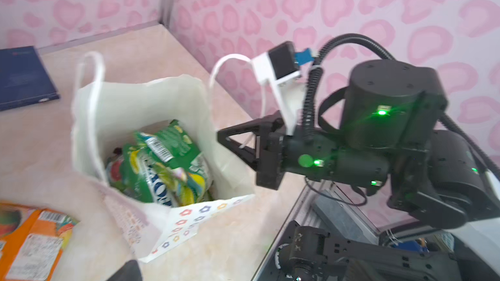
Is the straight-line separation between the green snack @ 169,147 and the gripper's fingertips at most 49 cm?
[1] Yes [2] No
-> 1
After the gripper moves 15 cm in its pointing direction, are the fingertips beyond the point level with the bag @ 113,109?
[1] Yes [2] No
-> 2
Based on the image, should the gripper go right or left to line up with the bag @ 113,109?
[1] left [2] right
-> 1
